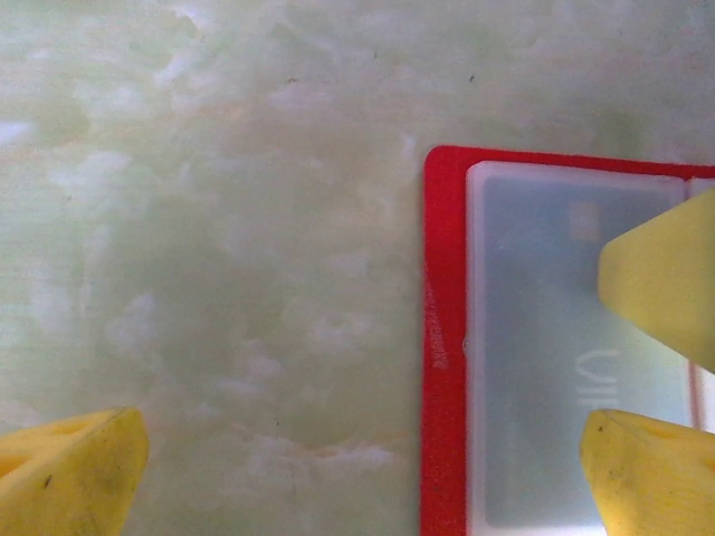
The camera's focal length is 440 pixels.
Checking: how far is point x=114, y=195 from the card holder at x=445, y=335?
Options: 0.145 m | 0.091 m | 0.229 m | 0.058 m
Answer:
0.091 m
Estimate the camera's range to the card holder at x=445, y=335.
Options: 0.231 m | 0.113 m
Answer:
0.113 m
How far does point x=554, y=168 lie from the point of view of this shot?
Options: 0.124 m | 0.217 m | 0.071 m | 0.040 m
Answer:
0.124 m
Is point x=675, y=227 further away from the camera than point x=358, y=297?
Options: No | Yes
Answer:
No
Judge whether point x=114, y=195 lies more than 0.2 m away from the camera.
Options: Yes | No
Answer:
No
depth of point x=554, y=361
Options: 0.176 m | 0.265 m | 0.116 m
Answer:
0.116 m
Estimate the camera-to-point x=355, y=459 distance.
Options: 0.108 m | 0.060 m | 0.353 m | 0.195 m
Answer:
0.108 m
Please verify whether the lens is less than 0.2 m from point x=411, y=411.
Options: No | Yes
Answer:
Yes
